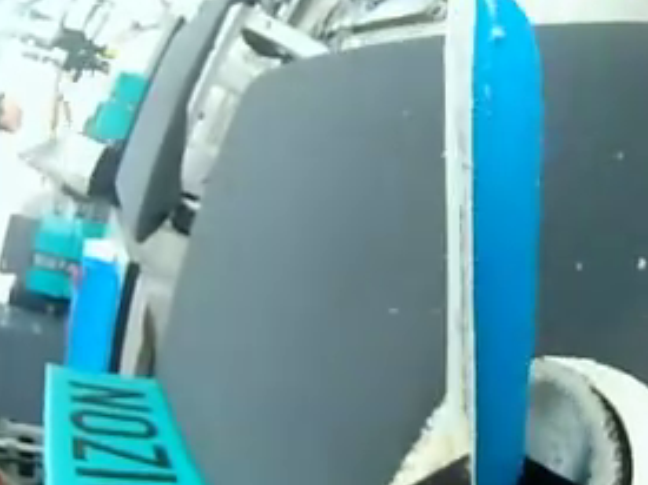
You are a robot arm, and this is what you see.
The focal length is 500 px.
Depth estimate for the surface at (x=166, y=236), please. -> It's roughly 1.33 meters from the lens.
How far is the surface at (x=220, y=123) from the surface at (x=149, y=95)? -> Just about 0.95 meters.
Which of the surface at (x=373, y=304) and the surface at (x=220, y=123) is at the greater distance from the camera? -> Looks like the surface at (x=220, y=123).
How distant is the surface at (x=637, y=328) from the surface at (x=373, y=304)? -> Somewhere around 0.15 meters.
